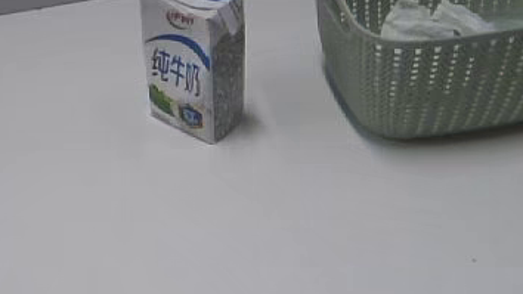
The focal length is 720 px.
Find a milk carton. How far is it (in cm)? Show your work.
Pixel: (194, 58)
Edges: (144, 56), (244, 56)
Apparent span = 244 - 144 = 100 px
True span ≈ 7.0 cm
Depth = focal length * true span / apparent span = 720 * 7.0 / 100 = 50.4 cm
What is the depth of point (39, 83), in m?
0.60
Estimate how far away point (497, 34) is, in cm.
43.1
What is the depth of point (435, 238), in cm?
45.1
